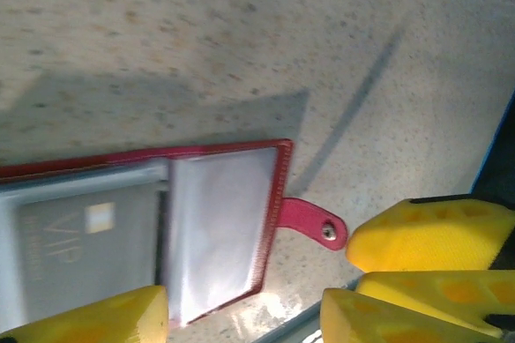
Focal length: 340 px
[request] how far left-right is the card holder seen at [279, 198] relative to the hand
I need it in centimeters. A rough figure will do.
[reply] right 2
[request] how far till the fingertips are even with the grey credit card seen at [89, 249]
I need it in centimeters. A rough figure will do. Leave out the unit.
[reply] 3
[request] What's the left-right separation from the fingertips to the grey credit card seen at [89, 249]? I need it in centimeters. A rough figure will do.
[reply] left 6
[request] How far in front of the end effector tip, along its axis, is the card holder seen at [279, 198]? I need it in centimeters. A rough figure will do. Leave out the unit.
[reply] 10
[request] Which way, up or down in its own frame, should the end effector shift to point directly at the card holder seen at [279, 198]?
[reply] down
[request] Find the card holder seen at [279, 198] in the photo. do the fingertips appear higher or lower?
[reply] lower
